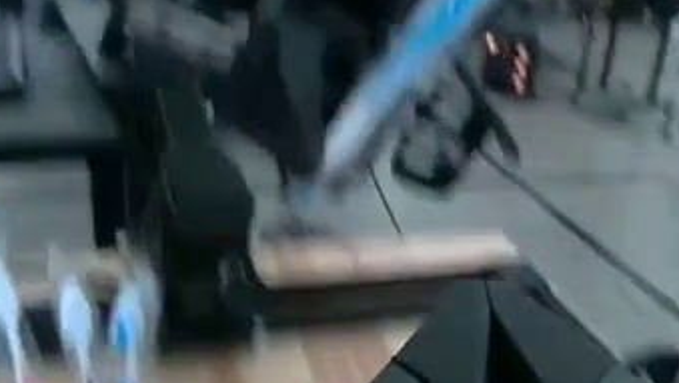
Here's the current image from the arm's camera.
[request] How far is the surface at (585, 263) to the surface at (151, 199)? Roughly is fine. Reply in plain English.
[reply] Between the surface at (585, 263) and the surface at (151, 199), the distance is 2378mm.
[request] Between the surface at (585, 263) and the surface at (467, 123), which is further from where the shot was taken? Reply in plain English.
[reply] Between the surface at (467, 123) and the surface at (585, 263), the more distant from the lens is the surface at (585, 263).
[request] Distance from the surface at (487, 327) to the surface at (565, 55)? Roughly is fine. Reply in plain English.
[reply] From the surface at (565, 55) to the surface at (487, 327) it is 5672mm.
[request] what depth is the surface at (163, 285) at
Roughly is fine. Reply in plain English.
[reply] The distance between the lens and the surface at (163, 285) is 613mm.
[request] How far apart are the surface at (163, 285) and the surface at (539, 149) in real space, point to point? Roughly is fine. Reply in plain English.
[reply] As the crow flies, the surface at (163, 285) to the surface at (539, 149) is 3668mm.
